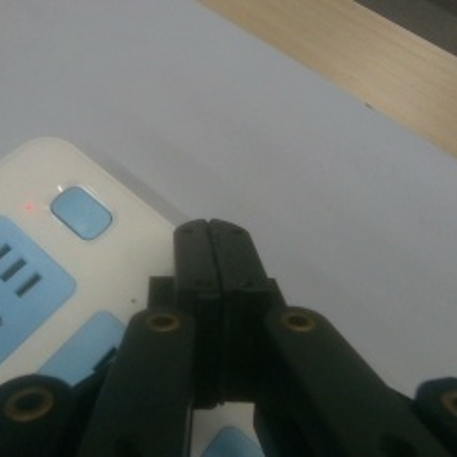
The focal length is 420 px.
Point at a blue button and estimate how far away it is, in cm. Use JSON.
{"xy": [80, 210], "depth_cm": 12.3}
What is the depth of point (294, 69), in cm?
19.8
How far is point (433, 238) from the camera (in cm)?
16.1
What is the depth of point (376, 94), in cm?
22.4
